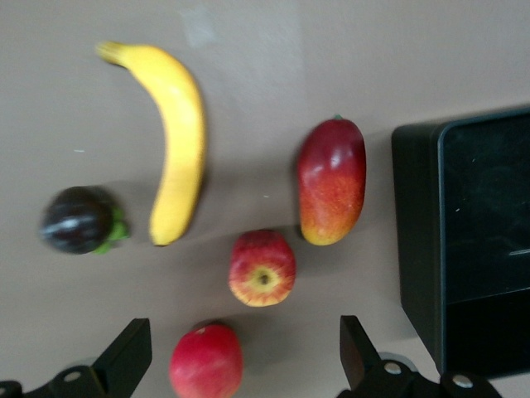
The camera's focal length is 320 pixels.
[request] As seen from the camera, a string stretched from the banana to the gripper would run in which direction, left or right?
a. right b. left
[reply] a. right
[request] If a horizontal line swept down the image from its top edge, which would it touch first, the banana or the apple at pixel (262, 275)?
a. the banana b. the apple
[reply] a. the banana
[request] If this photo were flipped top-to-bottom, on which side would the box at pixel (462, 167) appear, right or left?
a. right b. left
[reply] a. right
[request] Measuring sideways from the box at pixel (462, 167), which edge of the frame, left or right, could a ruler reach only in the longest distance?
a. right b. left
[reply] b. left
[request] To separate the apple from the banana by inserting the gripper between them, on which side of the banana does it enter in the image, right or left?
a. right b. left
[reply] a. right
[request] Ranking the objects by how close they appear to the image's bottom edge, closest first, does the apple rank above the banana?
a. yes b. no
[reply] a. yes
